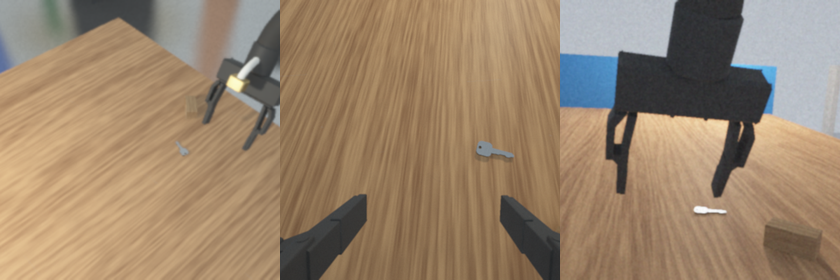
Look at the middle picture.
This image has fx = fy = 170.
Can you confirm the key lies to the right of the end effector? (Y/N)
Y.
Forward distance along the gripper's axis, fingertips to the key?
77 mm.
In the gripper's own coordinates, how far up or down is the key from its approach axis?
35 mm up.
